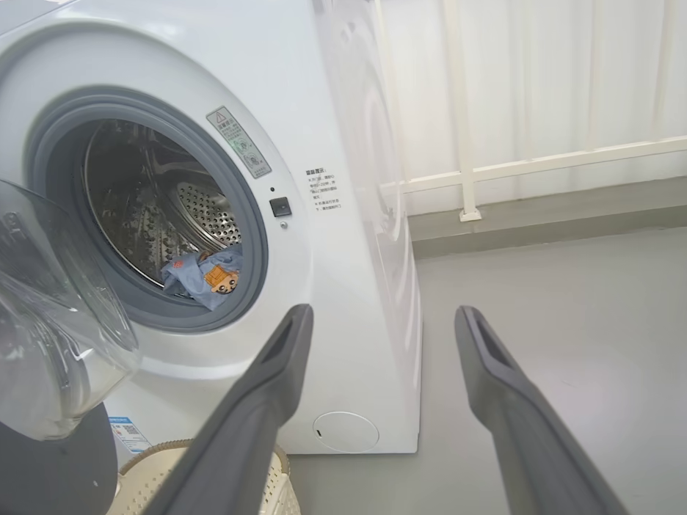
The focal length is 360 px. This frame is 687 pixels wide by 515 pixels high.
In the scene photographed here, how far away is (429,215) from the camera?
1.224 metres

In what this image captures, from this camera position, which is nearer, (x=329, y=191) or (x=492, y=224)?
(x=329, y=191)

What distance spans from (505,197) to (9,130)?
1.226 metres

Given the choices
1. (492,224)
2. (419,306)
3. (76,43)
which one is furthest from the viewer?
(492,224)

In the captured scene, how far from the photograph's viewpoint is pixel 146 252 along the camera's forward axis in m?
0.682

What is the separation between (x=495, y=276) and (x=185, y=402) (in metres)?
0.799

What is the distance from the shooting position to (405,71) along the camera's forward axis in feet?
3.378

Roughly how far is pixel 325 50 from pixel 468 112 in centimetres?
87.4

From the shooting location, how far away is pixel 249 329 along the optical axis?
20.03 inches

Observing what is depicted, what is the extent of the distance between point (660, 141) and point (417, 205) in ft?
2.417

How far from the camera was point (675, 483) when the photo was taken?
0.407 meters

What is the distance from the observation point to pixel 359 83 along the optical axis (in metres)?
0.439

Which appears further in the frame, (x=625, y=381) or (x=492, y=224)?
(x=492, y=224)

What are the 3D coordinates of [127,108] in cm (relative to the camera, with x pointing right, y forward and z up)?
(-22.5, 38.7, 15.5)

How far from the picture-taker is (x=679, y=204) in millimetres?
982

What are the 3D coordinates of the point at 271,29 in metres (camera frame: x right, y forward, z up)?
(-0.063, 0.316, 0.200)

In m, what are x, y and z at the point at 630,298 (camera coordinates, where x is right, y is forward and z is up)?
(0.642, 0.748, -0.092)

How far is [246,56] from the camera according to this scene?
0.330m

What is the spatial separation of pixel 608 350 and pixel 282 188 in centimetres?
66.4

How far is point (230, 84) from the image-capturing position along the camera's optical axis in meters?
0.344

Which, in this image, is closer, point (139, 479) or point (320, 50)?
point (320, 50)

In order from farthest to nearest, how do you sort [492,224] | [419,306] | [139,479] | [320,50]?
[492,224]
[419,306]
[139,479]
[320,50]

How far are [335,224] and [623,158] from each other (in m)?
1.086
